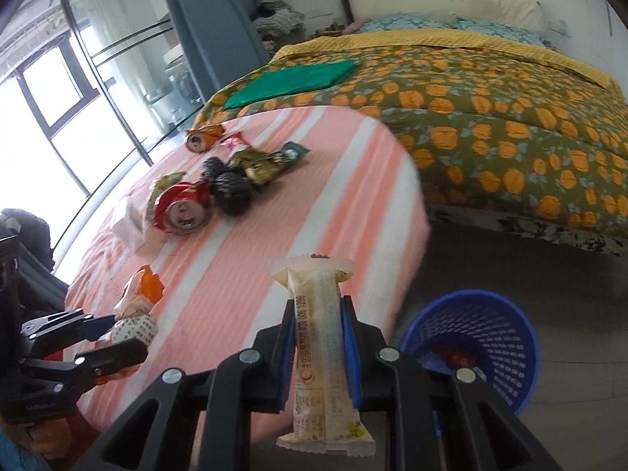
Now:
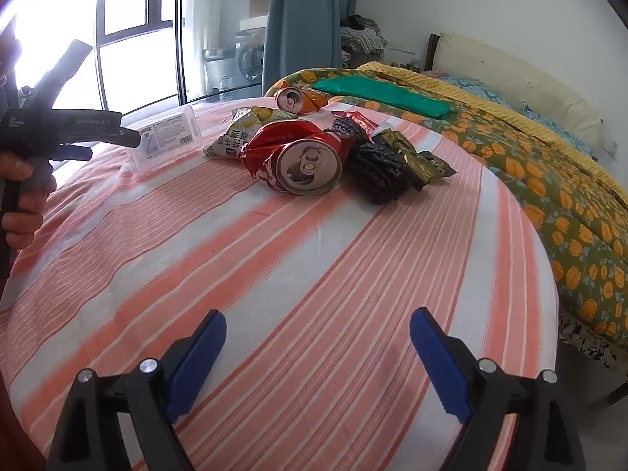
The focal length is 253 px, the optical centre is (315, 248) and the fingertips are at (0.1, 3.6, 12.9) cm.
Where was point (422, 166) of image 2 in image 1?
[261, 170]
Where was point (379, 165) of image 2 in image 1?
[221, 193]
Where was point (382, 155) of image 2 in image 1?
[221, 185]
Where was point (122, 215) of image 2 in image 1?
[112, 285]
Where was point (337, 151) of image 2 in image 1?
[195, 199]
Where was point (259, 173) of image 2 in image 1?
[166, 230]
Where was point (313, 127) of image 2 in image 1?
[182, 186]
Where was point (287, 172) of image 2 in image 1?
[179, 222]
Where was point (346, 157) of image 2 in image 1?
[208, 195]
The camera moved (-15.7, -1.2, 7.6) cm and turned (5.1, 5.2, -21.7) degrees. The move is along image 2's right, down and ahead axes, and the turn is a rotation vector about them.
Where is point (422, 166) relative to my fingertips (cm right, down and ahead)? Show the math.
In image 1: (261, 170)
Lens distortion: too large to triangulate
Depth by eye ≈ 21.0 cm
Right of the camera ≈ 9.9 cm
Down from the camera ≈ -7.5 cm
Offset = (right, down, depth) - fingertips = (9.9, -7.5, 21.0) - (0.1, 3.6, 12.9) = (9.8, -11.1, 8.1) cm
Between the fingers? no
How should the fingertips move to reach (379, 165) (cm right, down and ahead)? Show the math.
In image 1: (221, 193)
Lens distortion: small
With the camera's turn undone = (221, 193) rotated by (-5.1, -5.2, 21.7) degrees = (220, 179)
Shift in x = 220 - 379 = -159 px
Pixels from centre = 220 - 315 = -95 px
Depth = (focal length · move right - pixels from centre · move ahead) / shift = (253 · (-15.7) - (-95) · 7.6) / (-159) = (-3972.1 - (-722)) / (-159) = -3250.1 / (-159) = 20.4 cm
Right of the camera ≈ 5.4 cm
Down from the camera ≈ -7.1 cm
Offset = (right, down, depth) - fingertips = (5.4, -7.1, 20.4) - (0.1, 3.6, 12.9) = (5.3, -10.7, 7.5) cm
Between the fingers? no
